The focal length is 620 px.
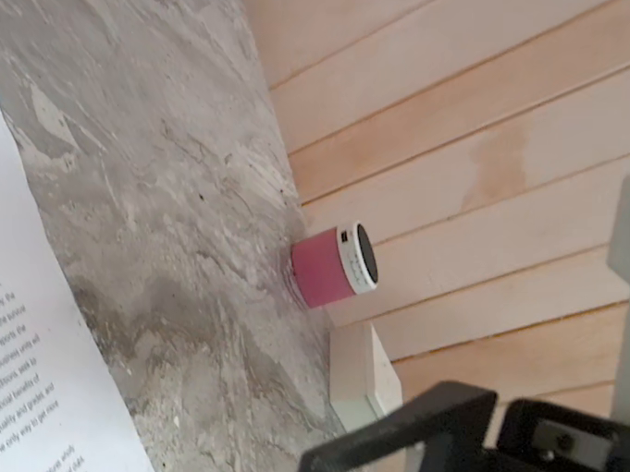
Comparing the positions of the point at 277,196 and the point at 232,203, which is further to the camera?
the point at 277,196

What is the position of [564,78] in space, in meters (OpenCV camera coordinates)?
(0.204, -0.122, 0.727)

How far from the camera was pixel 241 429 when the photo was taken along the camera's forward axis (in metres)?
0.401

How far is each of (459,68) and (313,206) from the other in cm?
17.6

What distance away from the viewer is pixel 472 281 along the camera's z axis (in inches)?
29.22

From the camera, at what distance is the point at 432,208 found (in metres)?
0.751

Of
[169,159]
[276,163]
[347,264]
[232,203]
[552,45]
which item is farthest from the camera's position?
[552,45]

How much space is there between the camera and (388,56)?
75.9cm

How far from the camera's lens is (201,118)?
0.503 metres

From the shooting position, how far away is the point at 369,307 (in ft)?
2.500

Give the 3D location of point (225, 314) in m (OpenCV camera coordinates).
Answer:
(-0.058, 0.048, 0.432)

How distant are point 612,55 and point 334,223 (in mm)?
257

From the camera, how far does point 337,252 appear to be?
60.4 centimetres

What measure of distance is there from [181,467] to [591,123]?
53.7 cm

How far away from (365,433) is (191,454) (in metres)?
0.145

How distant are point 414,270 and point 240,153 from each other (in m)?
0.267

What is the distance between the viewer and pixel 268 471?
0.420 meters

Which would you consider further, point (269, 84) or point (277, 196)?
point (269, 84)

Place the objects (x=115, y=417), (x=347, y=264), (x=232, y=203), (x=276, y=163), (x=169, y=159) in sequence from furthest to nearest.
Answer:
(x=276, y=163) > (x=347, y=264) > (x=232, y=203) > (x=169, y=159) > (x=115, y=417)

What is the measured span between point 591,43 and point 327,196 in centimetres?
24.2

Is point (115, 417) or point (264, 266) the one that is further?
point (264, 266)

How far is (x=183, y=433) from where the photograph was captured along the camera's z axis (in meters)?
0.328

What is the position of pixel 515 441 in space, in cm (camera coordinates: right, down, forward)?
(6.9, 7.1, 25.8)
